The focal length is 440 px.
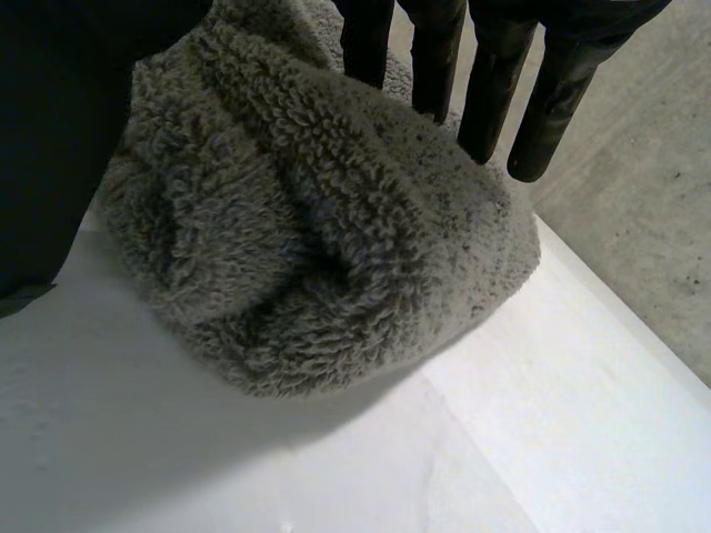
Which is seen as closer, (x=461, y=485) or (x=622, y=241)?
(x=461, y=485)

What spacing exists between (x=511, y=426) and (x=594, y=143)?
557 mm

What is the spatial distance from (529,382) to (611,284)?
0.47 metres

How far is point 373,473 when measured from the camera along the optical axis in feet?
0.35

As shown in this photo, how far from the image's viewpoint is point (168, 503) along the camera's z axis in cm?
7.5

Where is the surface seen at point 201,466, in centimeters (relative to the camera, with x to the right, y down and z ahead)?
(-2.9, 3.9, 8.3)

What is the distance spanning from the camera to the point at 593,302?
0.43m

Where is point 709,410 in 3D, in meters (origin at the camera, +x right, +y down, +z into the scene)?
(0.345, 0.142, 0.419)

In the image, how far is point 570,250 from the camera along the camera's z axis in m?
0.60

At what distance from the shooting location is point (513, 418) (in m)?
0.17

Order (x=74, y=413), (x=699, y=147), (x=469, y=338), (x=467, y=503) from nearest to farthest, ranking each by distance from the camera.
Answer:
(x=74, y=413), (x=467, y=503), (x=469, y=338), (x=699, y=147)

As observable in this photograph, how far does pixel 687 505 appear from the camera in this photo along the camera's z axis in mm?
216

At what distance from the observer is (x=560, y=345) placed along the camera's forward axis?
26.6cm

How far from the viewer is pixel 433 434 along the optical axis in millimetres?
133

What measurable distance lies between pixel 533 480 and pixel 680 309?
1.743 feet

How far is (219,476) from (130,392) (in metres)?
0.02

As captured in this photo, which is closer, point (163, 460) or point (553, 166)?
point (163, 460)

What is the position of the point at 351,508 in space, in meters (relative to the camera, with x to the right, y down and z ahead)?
(0.000, 0.055, 0.097)

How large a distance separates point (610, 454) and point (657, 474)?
0.04m

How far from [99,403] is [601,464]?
0.658 ft

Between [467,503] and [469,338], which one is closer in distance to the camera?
[467,503]

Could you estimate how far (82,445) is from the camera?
7.6cm

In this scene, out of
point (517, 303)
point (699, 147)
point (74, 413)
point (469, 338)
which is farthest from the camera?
point (699, 147)
